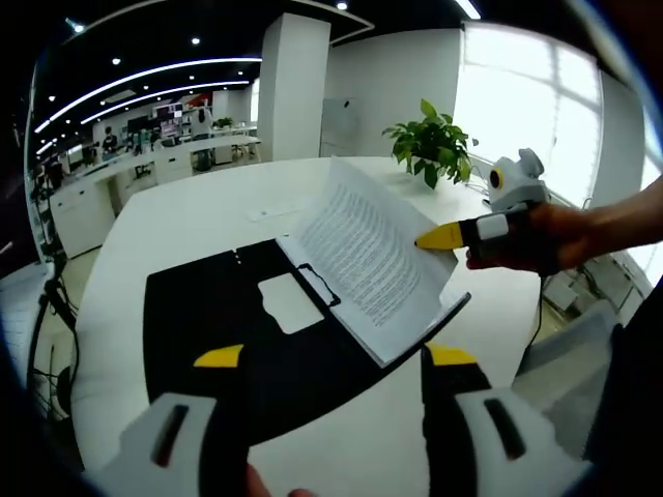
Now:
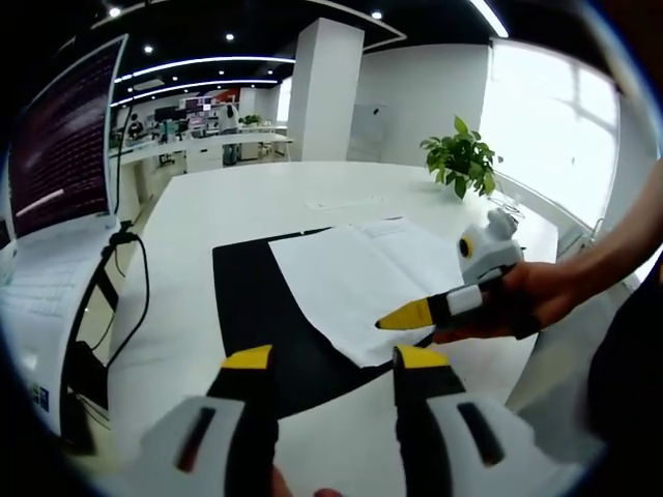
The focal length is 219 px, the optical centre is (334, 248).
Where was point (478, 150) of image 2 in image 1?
[449, 134]
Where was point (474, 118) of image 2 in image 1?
[448, 103]
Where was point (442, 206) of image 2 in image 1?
[414, 197]
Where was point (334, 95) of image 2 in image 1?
[302, 91]
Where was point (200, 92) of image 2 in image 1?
[173, 99]
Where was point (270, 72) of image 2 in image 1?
[241, 73]
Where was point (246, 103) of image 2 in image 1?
[218, 105]
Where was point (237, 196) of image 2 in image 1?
[183, 211]
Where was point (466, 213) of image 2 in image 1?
[441, 203]
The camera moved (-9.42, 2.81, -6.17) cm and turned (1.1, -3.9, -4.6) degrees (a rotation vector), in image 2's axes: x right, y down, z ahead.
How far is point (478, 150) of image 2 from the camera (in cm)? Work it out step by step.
Same point in image 1: (449, 134)
Lens distortion: too large to triangulate
Depth by eye: about 76.6 cm
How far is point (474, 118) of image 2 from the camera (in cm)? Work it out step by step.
Same point in image 1: (448, 103)
Lens distortion: too large to triangulate
Depth by eye: about 183.9 cm
